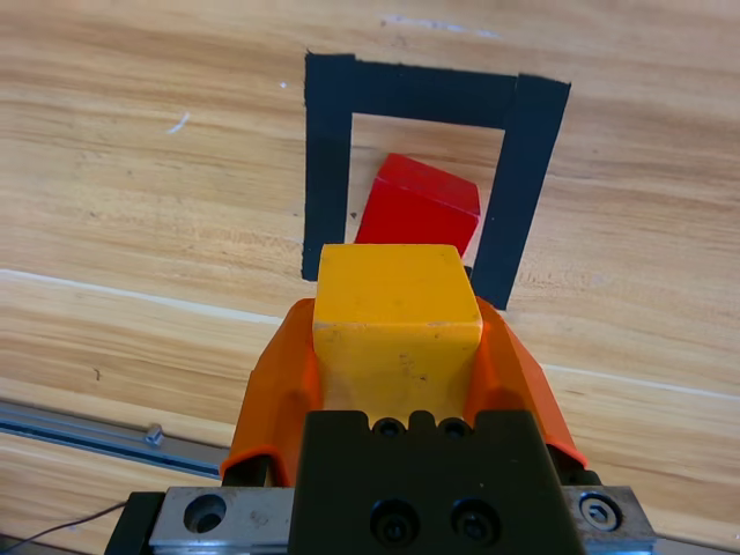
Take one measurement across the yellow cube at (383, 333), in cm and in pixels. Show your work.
Real size ≈ 4.2 cm
Edge pixels: (313, 333), (480, 333)
Apparent size = 480 - 313 = 167 px
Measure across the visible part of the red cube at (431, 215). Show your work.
Real size ≈ 3.8 cm
Edge pixels: (370, 196), (474, 229)
Apparent size = √((474 - 370)² + (229 - 196)²) = 109 px
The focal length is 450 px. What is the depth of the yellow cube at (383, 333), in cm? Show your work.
Distance from the camera = focal length · real size / apparent size = 450 · 4.2 / 167 = 11.3 cm
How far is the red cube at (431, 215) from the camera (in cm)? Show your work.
Distance from the camera = focal length · real size / apparent size = 450 · 3.8 / 109 = 15.7 cm
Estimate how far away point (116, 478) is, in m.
0.349
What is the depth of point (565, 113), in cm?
17.3
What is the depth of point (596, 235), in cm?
19.4
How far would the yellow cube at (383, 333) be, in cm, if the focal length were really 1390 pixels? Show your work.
Distance from the camera = focal length · real size / apparent size = 1390 · 4.2 / 167 = 35.0 cm
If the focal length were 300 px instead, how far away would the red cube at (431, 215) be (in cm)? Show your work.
Distance from the camera = focal length · real size / apparent size = 300 · 3.8 / 109 = 10.5 cm
